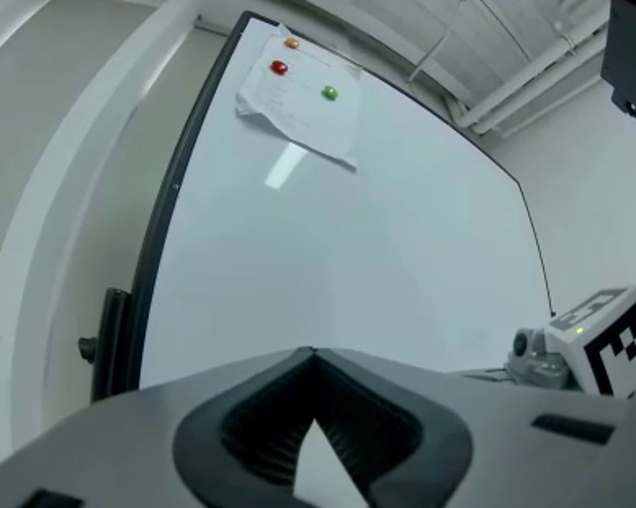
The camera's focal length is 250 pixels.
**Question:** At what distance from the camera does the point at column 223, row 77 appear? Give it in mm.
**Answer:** 300

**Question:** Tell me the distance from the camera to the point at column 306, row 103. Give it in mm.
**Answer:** 364

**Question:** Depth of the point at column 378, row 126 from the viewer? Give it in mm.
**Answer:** 447

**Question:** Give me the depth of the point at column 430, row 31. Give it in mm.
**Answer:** 1200

